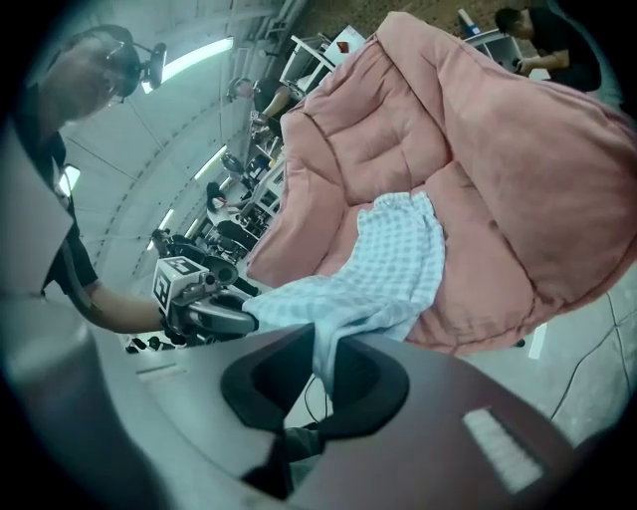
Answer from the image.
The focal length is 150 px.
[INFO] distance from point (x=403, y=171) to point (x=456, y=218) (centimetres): 23.8
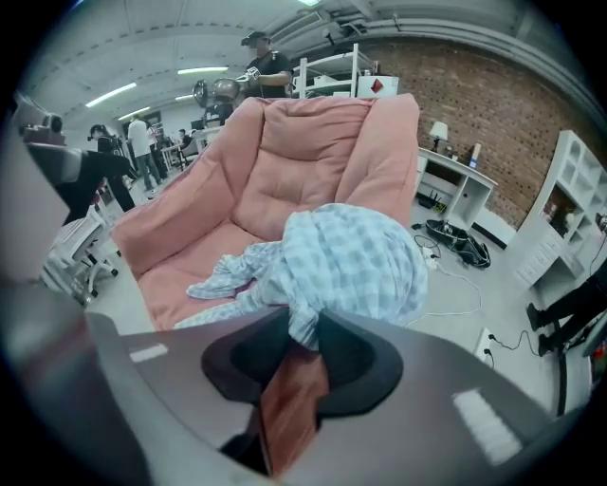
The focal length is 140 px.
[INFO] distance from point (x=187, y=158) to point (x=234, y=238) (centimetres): 277.6
